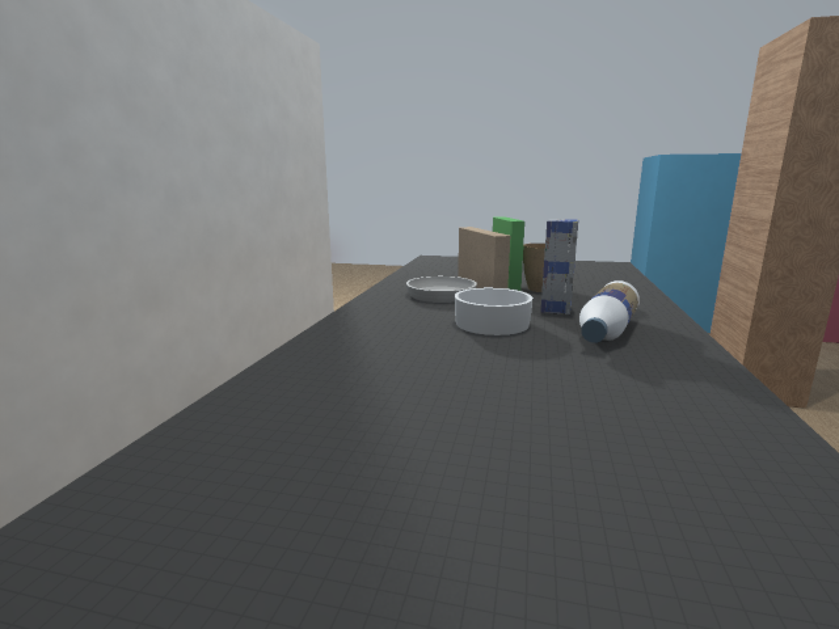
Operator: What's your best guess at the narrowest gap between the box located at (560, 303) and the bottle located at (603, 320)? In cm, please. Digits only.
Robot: 3.8
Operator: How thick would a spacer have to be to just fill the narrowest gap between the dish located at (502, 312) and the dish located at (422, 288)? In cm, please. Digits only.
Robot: 7.6
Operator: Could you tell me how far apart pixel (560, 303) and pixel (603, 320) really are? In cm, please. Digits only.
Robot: 17.4
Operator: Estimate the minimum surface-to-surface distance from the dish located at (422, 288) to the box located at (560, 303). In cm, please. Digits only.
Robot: 12.7
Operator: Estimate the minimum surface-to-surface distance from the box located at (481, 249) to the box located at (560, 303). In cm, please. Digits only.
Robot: 9.1
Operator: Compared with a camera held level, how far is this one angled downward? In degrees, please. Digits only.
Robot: 16
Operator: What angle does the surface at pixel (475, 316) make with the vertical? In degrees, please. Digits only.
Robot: 3
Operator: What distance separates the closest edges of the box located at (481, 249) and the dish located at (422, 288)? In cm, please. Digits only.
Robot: 2.0
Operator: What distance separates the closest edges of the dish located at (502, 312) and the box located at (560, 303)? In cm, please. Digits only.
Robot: 5.2
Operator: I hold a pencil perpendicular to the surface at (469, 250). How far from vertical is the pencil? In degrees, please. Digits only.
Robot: 90
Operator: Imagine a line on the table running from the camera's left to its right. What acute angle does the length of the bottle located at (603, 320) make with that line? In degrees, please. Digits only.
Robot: 59
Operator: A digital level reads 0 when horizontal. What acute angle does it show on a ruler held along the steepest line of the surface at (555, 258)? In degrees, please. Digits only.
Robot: 90
